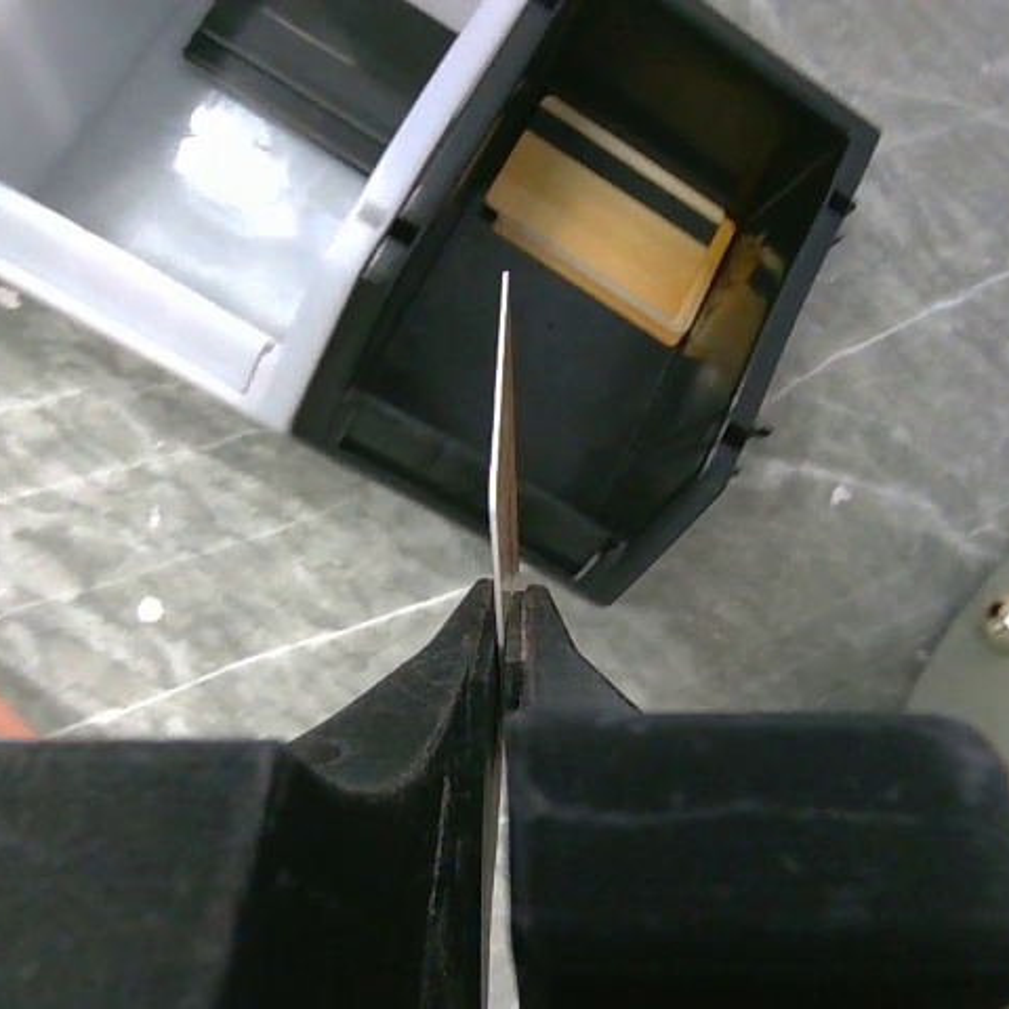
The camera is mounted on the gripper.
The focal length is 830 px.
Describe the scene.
A black gripper reaches over a grey, marble-patterned surface with pale veins. Ahead of it is a black open container with yellowish-orange card-like items inside, next to a whitish open container. Parts of a reddish object and a pale greenish object show at the left and right edges.
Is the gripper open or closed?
The gripper is closed, with its fingertips pinched around something thin.
Compare the object at x=608, y=217 with the tray at x=804, y=234: which one is closer to the camera?
the tray
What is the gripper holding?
It is holding a thin, flat card-like object seen edge-on.
I need the length of the object at x=608, y=217. I need it in cm. Roughly is fine.
about 9 cm
